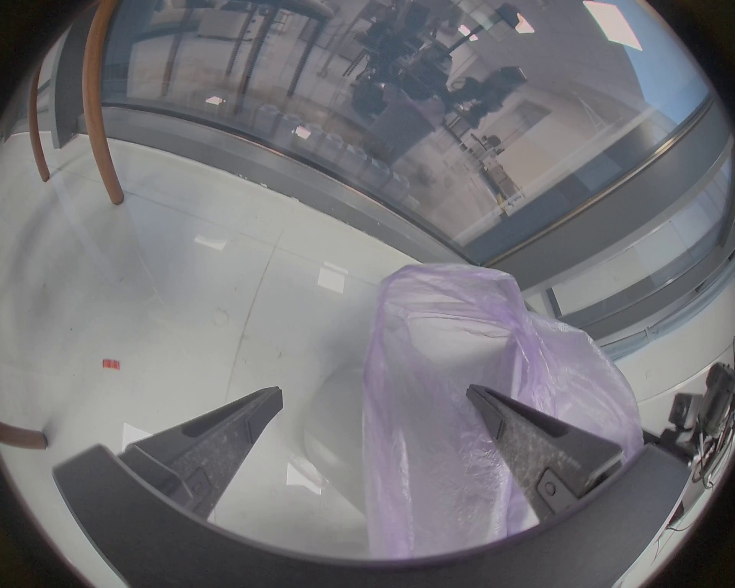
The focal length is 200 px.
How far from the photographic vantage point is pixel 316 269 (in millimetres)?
372

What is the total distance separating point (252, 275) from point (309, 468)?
0.309m

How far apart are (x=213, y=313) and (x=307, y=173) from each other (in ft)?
1.149

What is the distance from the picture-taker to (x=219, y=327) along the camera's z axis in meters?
0.240

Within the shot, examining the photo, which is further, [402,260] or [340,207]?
[402,260]

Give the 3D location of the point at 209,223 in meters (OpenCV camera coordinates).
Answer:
(-0.278, -0.125, 0.282)

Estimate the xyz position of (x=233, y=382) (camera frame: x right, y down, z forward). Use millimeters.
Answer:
(-179, 118, 223)

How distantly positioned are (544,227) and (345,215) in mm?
613

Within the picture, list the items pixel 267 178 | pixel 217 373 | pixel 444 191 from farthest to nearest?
pixel 444 191
pixel 267 178
pixel 217 373

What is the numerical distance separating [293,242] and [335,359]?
0.232 metres

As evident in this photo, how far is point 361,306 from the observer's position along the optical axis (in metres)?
0.397

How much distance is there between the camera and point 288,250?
35.4cm

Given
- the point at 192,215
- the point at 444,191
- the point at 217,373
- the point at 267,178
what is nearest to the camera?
the point at 217,373

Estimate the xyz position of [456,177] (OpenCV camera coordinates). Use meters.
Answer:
(0.220, -0.288, 0.422)

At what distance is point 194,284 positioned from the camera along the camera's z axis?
0.238 m

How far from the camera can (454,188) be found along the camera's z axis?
1.471ft

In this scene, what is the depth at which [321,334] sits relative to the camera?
0.326 m

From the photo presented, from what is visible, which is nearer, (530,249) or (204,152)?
(204,152)

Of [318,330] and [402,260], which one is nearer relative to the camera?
[318,330]

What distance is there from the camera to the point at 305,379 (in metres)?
0.280

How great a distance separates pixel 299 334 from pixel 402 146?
0.438 meters

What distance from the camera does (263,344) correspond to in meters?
0.267

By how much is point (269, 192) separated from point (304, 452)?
492 millimetres
